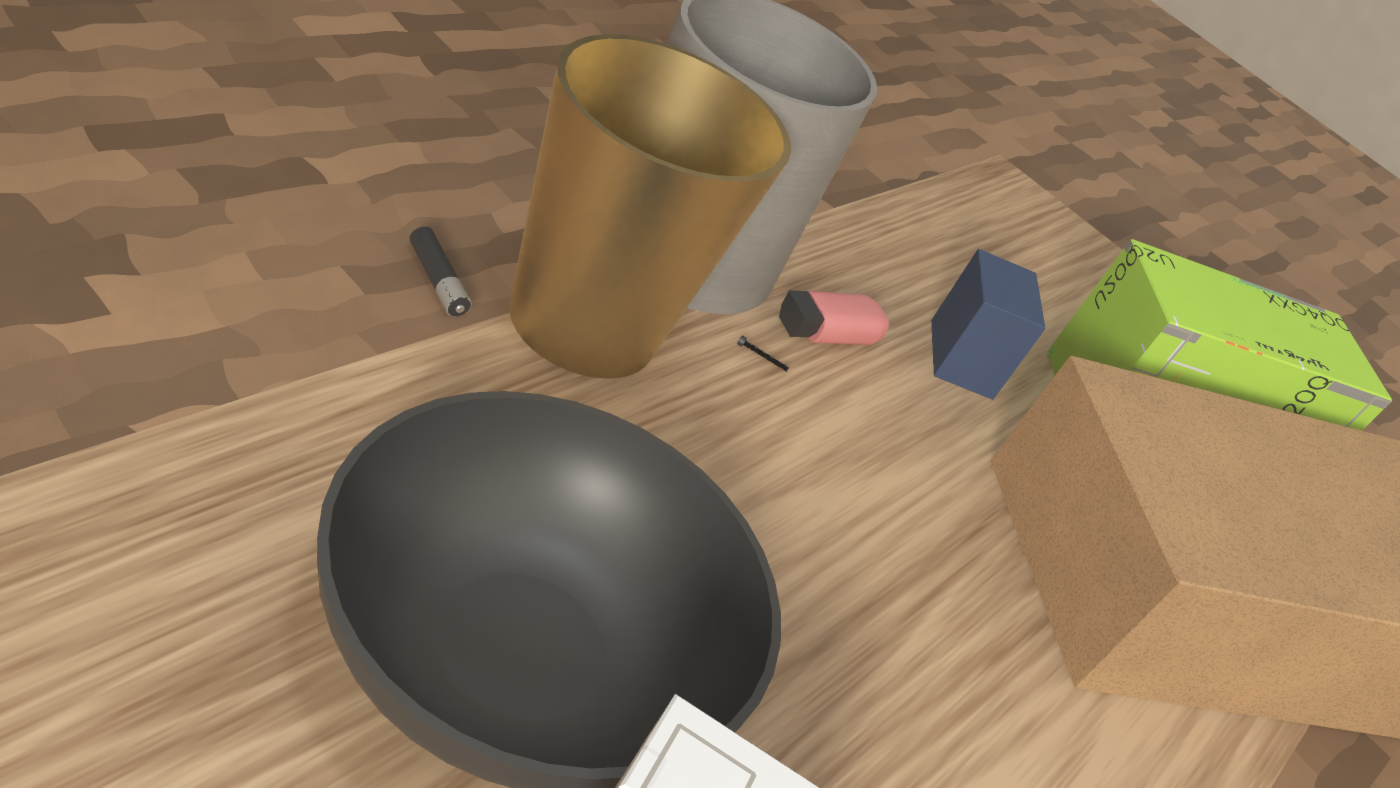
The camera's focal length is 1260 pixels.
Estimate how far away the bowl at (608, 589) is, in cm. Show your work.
Physical size ≈ 13.8 cm
Endpoints: (319, 589), (776, 589)
Size in pixels = 776 - 319 = 457 px
Distance = focal length · physical size / size in pixels = 1260 · 13.8 / 457 = 38.0 cm
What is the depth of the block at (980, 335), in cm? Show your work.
Physical size ≈ 6.5 cm
Endpoints: (950, 382), (1024, 268)
Size in pixels = √((1024 - 950)² + (382 - 268)²) = 136 px
Distance = focal length · physical size / size in pixels = 1260 · 6.5 / 136 = 60.2 cm
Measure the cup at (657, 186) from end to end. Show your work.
Physical size ≈ 13.1 cm
Endpoints: (620, 377), (685, 51)
Size in pixels = √((685 - 620)² + (377 - 51)²) = 332 px
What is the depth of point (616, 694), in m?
0.39
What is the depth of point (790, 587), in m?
0.46
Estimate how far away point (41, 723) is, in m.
0.32
